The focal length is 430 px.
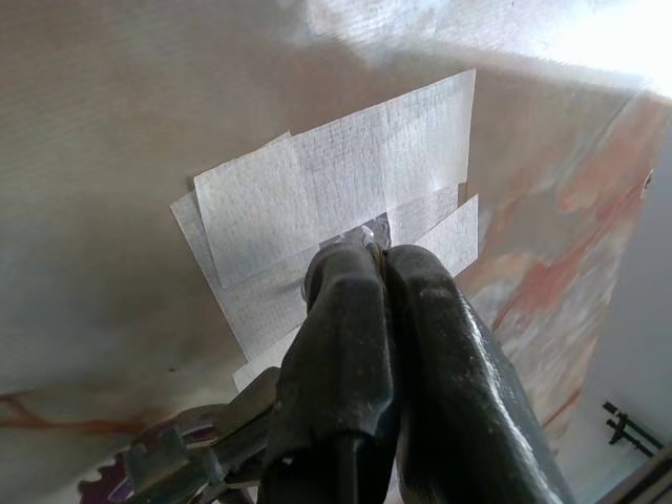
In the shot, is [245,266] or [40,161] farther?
[245,266]

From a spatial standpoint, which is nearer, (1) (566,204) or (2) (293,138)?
(2) (293,138)

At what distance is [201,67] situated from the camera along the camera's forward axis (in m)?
0.090

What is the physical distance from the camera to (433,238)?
0.554 feet

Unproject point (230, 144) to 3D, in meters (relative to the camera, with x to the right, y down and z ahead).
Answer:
(-0.025, -0.025, 0.102)

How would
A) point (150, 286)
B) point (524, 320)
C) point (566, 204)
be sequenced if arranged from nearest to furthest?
point (150, 286)
point (566, 204)
point (524, 320)

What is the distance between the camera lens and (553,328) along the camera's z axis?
12.15 inches

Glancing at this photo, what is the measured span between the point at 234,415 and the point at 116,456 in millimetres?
44

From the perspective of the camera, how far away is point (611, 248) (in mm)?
300

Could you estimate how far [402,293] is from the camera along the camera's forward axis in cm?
7.2

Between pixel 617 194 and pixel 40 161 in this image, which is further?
pixel 617 194

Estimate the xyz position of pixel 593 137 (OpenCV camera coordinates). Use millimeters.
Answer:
(128, -55, 209)

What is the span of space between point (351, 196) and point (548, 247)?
15.9 centimetres

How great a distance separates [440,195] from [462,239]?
0.033 m

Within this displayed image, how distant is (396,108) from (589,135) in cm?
13.4

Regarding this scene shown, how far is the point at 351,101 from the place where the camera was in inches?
4.56

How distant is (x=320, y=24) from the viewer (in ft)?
0.331

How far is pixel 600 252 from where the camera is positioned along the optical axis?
0.958ft

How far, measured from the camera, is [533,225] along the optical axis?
0.217m

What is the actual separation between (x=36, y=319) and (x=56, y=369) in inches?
0.62

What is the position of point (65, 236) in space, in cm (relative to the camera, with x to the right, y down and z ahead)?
(-5.8, -0.2, 9.1)

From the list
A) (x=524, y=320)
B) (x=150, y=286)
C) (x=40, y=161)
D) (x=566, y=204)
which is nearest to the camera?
(x=40, y=161)
